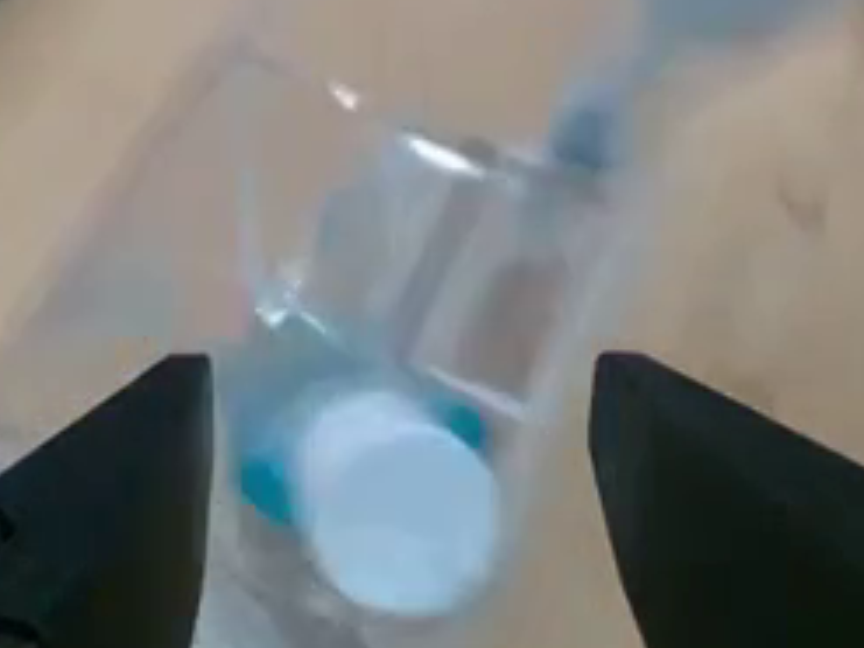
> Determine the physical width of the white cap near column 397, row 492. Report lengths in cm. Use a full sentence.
To grasp the white cap near column 397, row 492, the gripper must open about 2.5 centimeters.
